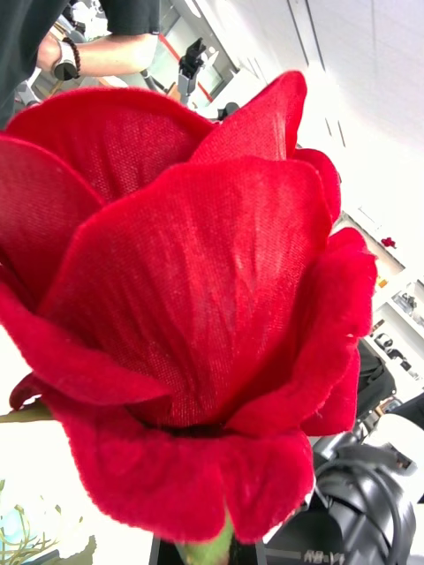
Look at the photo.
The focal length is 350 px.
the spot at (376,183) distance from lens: 412.1 centimetres
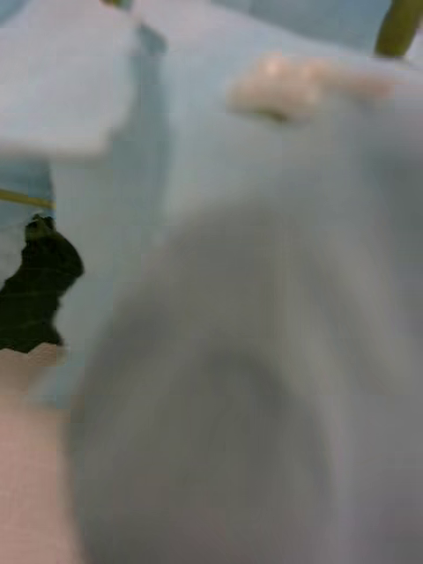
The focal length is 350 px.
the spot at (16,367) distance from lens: 10.9 centimetres
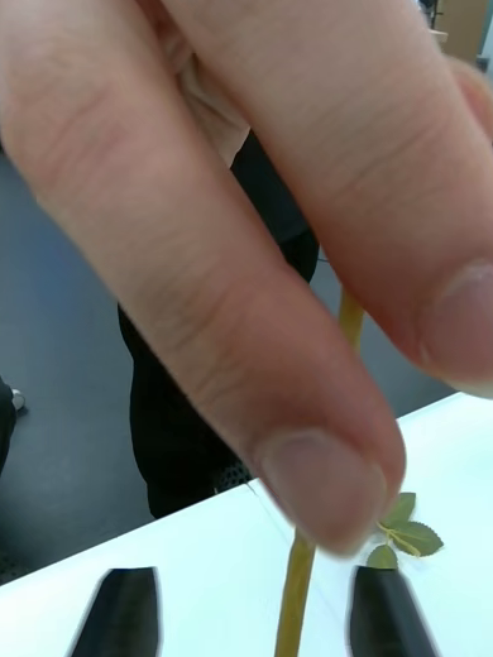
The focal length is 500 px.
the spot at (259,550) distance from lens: 42.0 centimetres
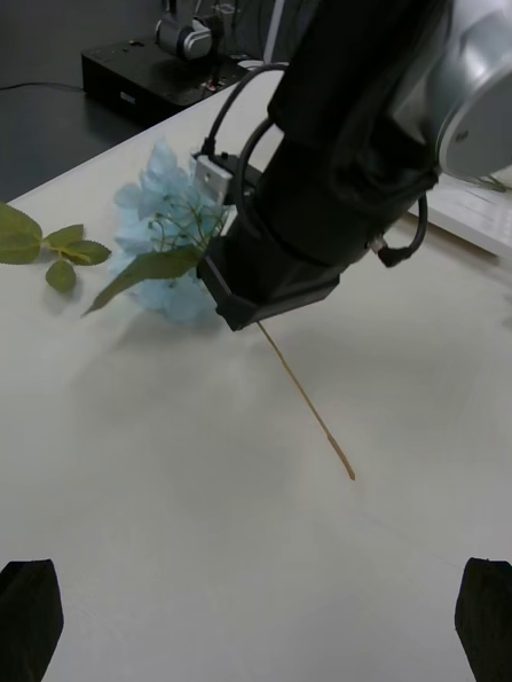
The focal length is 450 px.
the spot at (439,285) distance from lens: 59.3 centimetres
